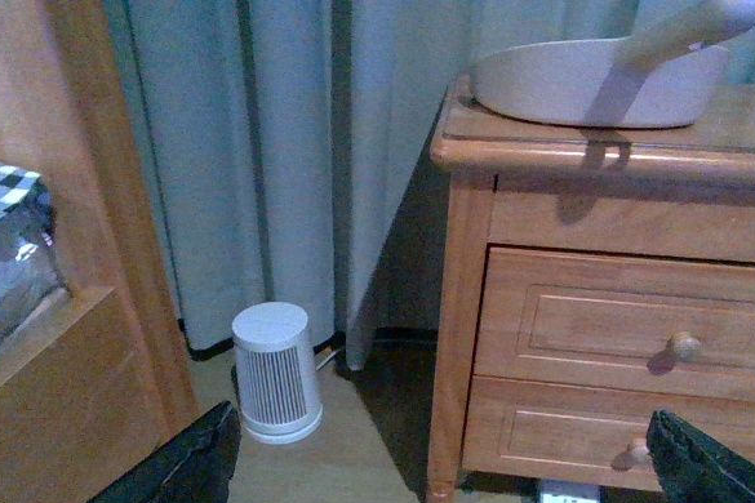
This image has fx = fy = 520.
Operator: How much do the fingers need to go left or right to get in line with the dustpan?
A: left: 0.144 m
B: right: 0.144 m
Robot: B: right: 0.144 m
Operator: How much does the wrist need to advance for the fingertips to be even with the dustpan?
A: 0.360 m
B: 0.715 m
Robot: A: 0.360 m
